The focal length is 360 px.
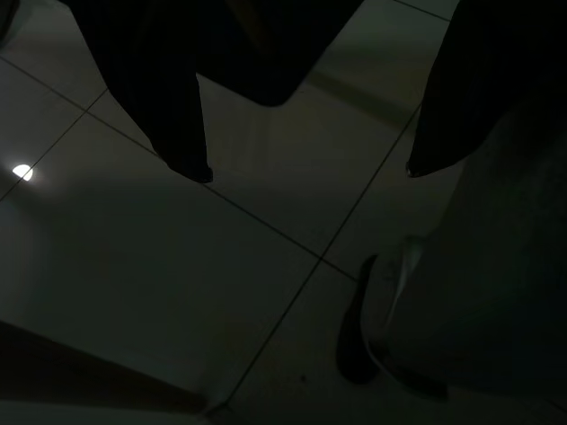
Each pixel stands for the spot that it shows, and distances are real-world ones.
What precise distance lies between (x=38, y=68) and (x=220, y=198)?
1.911 feet

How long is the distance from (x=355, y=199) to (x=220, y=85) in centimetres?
36.1

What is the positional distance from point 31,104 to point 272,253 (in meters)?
0.665

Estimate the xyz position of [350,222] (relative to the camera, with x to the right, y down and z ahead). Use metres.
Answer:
(0.114, 0.017, 0.605)

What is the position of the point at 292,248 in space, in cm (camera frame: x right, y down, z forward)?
(1.5, 6.0, 60.0)

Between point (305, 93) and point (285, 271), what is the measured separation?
0.351 meters

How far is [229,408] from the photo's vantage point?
521 mm

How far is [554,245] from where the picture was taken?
8.9 centimetres

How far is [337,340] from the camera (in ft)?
1.771

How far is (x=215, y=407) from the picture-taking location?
52.3 centimetres

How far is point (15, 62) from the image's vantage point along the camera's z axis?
84.0cm

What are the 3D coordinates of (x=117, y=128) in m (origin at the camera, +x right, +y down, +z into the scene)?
(-0.350, -0.176, 0.750)

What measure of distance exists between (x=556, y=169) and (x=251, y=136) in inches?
24.65

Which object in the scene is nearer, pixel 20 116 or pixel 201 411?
pixel 201 411

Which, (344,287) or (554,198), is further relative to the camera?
(344,287)

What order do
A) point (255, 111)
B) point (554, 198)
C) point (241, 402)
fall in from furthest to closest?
point (255, 111), point (241, 402), point (554, 198)

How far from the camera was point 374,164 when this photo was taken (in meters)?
0.636

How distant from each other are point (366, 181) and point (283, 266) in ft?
0.677

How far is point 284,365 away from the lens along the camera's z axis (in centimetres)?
53.6

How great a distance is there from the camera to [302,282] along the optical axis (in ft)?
1.894

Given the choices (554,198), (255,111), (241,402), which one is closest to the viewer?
(554,198)

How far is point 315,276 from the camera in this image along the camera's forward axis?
1.896 ft
